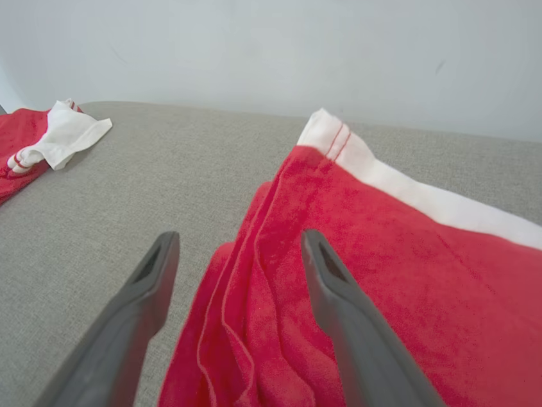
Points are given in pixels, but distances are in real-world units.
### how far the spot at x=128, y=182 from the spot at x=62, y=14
Approximately 58.4 centimetres.

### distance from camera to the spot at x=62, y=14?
The depth is 64.3 centimetres.

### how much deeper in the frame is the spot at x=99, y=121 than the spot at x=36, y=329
20.5 centimetres farther.

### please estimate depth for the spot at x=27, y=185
Depth: 33.9 centimetres.

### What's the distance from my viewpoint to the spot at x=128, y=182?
Approximately 30.1 centimetres.

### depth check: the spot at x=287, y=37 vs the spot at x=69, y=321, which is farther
Probably the spot at x=287, y=37.

